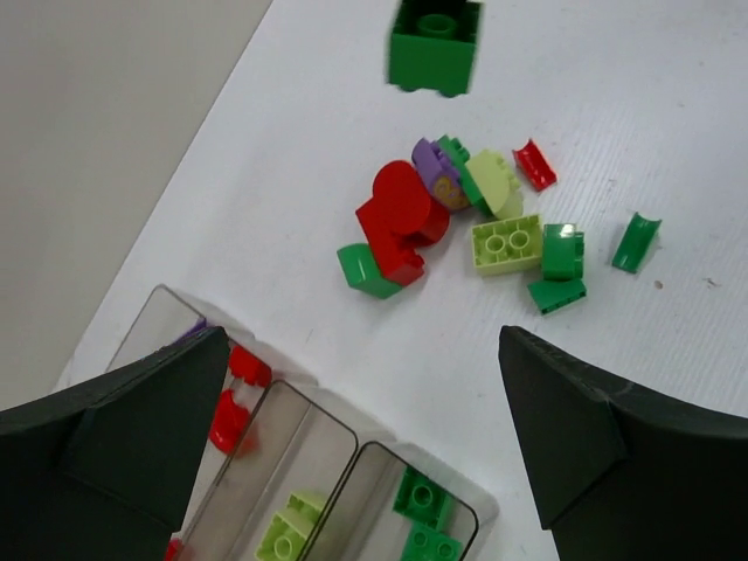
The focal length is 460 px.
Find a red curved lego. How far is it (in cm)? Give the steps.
Pixel: (531, 160)
Endpoints: (522, 148), (547, 186)
Apparent size = √((547 - 522)² + (186 - 148)²) = 45 px
Real size ≈ 3.3 cm
Distance from the camera = focal length · real size / apparent size = 460 · 3.3 / 45 = 33.7 cm
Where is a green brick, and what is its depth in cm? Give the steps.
Pixel: (507, 246)
Endpoints: (474, 252), (541, 240)
Apparent size = √((541 - 474)² + (252 - 240)²) = 68 px
Real size ≈ 4.6 cm
Distance from the camera = focal length · real size / apparent size = 460 · 4.6 / 68 = 31.1 cm
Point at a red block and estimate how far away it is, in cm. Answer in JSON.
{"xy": [246, 365], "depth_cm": 35.1}
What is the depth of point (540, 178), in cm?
32.7
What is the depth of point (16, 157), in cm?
39.3
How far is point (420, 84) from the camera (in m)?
0.164
